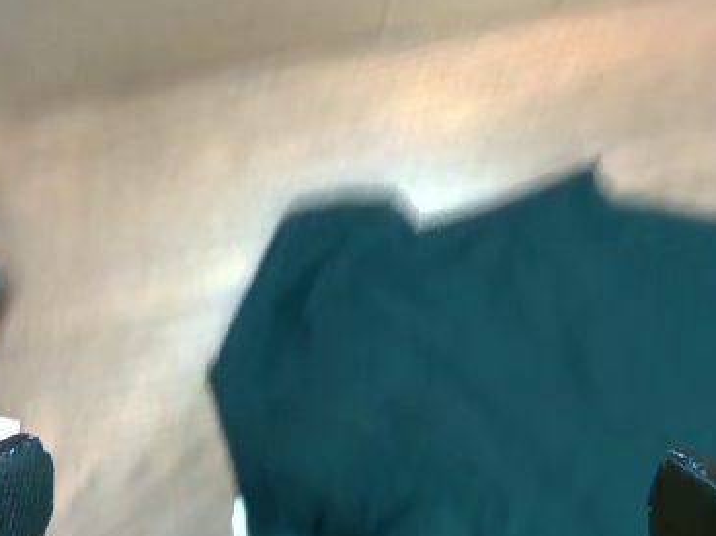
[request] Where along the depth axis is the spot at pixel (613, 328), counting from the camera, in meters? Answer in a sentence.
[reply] The spot at pixel (613, 328) lies at roughly 0.420m from the camera.
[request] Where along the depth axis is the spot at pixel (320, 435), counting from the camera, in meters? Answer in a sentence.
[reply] The spot at pixel (320, 435) lies at roughly 0.380m from the camera.
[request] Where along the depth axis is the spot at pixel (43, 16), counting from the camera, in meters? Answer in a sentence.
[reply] The spot at pixel (43, 16) lies at roughly 0.355m from the camera.
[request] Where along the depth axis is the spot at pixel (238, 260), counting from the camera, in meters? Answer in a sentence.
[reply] The spot at pixel (238, 260) lies at roughly 0.419m from the camera.
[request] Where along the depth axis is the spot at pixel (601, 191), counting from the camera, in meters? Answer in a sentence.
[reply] The spot at pixel (601, 191) lies at roughly 0.448m from the camera.
